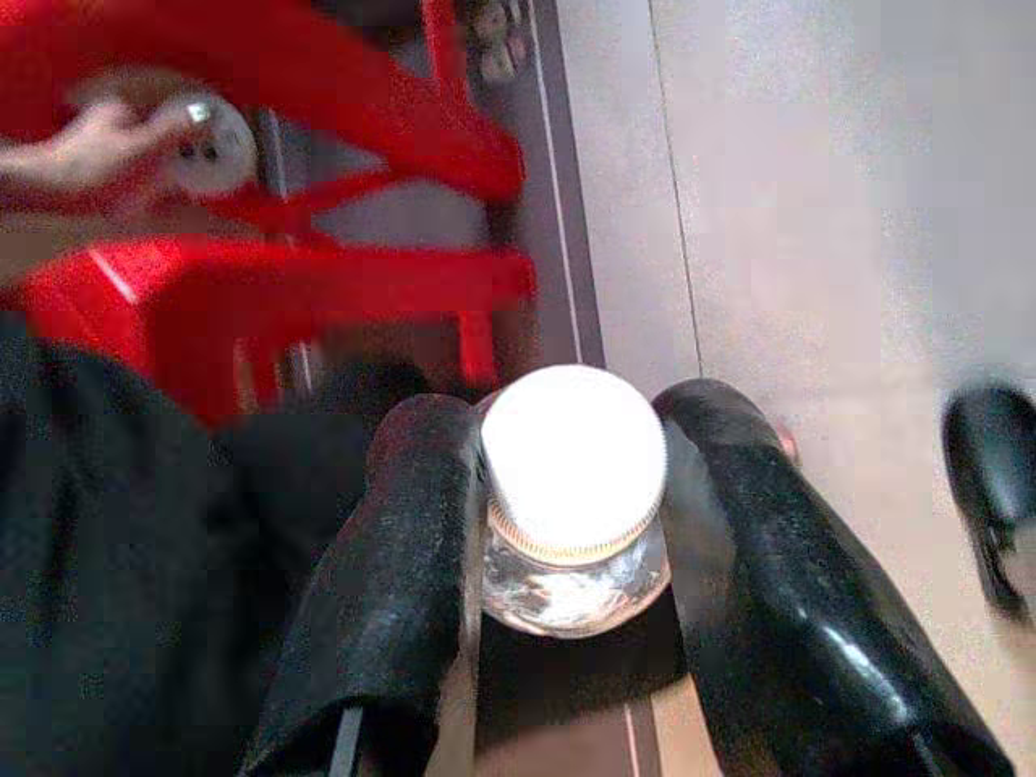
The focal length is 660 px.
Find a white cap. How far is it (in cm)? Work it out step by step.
Position in the image: (573, 441)
Edges: (567, 367), (584, 564)
Apparent size = √((584 - 567)² + (564 - 367)²) = 198 px
Actual size ≈ 2.8 cm
Distance from the camera = focal length · actual size / apparent size = 660 · 2.8 / 198 = 9.3 cm
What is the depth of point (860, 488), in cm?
62.0
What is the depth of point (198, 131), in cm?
45.3
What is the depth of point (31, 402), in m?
0.245
